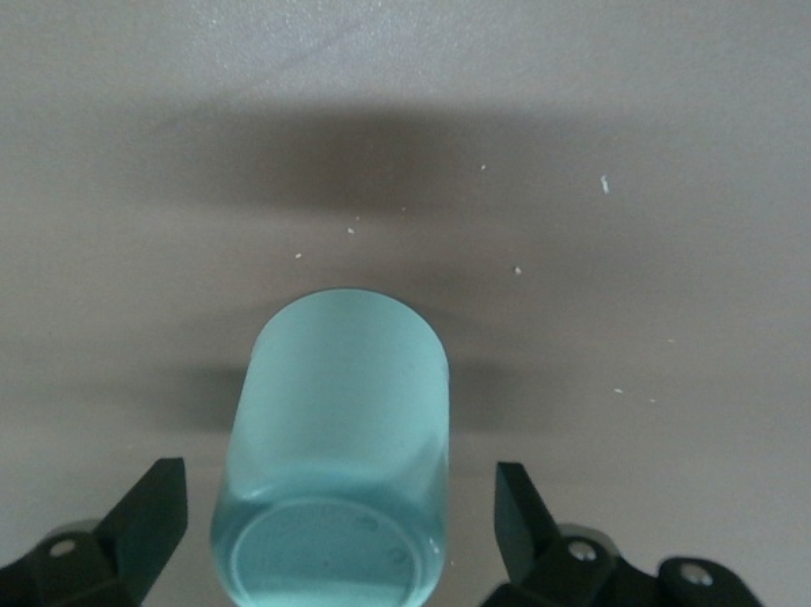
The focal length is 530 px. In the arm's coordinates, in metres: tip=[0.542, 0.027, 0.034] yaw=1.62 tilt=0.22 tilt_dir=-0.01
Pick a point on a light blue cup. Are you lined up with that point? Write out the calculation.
Light blue cup: pixel (330, 512)
Spot straight below the gripper: (345, 474)
Offset right in the image ≈ -0.001 m
Offset up in the image ≈ 0.025 m, ignoring height (the point only appears below the landing spot because of the viewpoint)
Image right, in the arm's axes = (cos(yaw), sin(yaw)) = (cos(1.62), sin(1.62)) = (-0.049, 0.999)
Image up, in the arm's axes = (-sin(yaw), cos(yaw)) = (-0.999, -0.049)
Move = offset right × image right + offset up × image up = -0.001 × (-0.049, 0.999) + 0.025 × (-0.999, -0.049) = (-0.025, -0.002) m
New position = tip + move = (0.542, 0.027) + (-0.025, -0.002) = (0.517, 0.025) m
Length of the move = √((-0.025)² + (-0.002)²) = 0.025 m
Lined up (within 0.02 m)? 0.025 ≥ 0.02, so no
